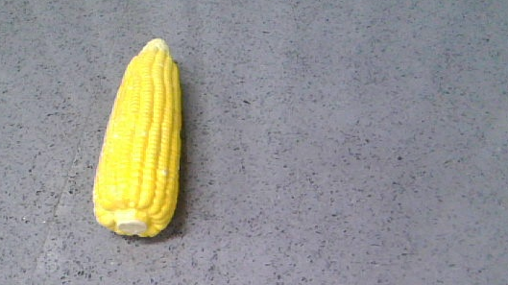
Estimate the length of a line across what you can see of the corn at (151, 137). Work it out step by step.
Physical size ≈ 4.7 cm
Edge pixels: (106, 133), (179, 140)
Size in the image = √((179 - 106)² + (140 - 133)²) = 73 px
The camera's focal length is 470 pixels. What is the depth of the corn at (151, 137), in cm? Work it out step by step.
Distance = focal length · physical size / size in the image = 470 · 4.7 / 73 = 30.3 cm
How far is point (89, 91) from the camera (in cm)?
39.1
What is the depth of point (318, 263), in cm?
29.5
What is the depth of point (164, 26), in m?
0.446
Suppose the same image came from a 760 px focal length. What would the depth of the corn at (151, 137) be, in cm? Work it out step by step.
Distance = focal length · physical size / size in the image = 760 · 4.7 / 73 = 48.9 cm
